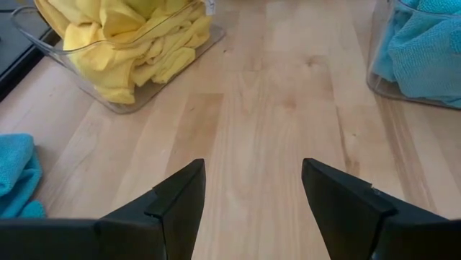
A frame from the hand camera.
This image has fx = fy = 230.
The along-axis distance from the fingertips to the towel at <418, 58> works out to 0.138 meters.
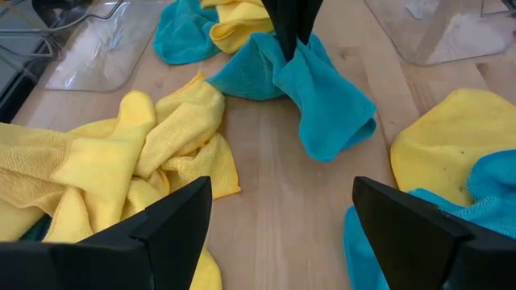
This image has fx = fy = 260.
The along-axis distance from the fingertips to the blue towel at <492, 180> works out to 0.104 meters.
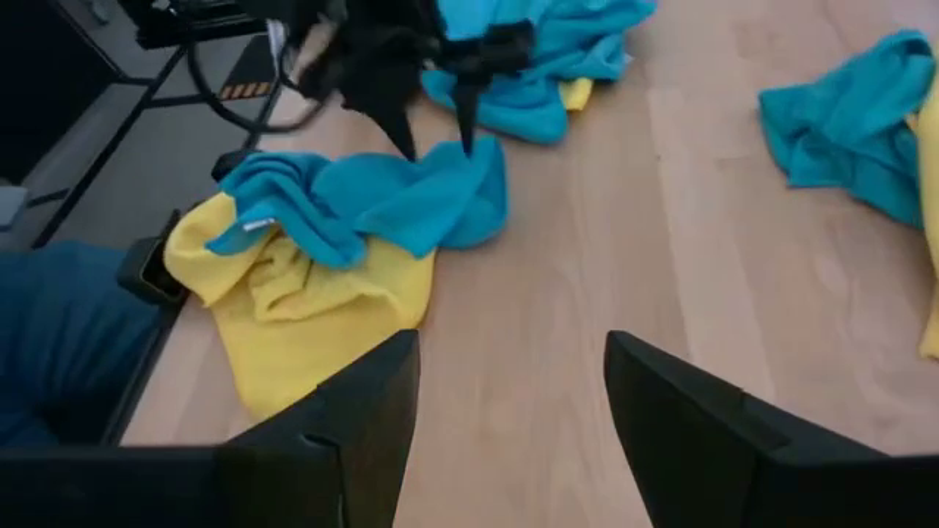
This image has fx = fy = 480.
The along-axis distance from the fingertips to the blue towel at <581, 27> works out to 0.410 meters.
